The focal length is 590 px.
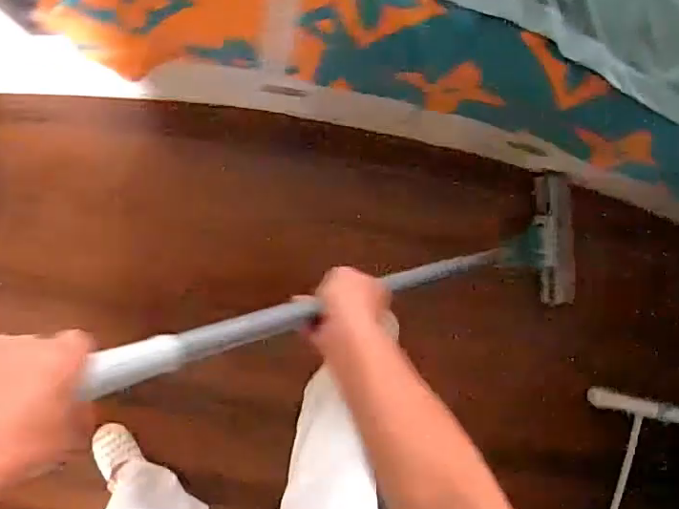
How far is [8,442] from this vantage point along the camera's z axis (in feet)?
0.839

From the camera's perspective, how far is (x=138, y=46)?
73.2 cm

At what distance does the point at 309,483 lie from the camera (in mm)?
768

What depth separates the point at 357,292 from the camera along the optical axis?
0.527m

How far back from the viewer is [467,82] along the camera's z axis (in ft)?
2.639

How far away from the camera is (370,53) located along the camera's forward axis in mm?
772

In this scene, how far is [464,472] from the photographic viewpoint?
13.88 inches
